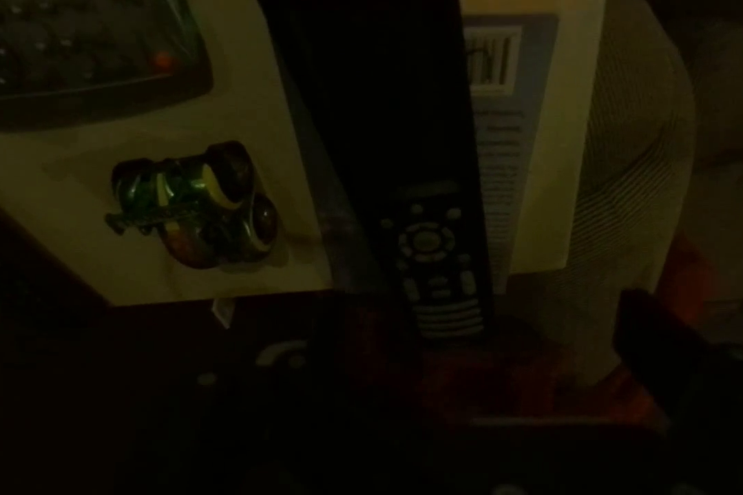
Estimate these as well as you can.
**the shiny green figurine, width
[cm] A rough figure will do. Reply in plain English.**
Roughly 8 cm.

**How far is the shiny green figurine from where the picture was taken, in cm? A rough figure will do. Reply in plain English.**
Depth: 24 cm.

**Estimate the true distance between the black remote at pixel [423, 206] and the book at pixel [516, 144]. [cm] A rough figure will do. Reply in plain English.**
About 5 cm, straight-line.

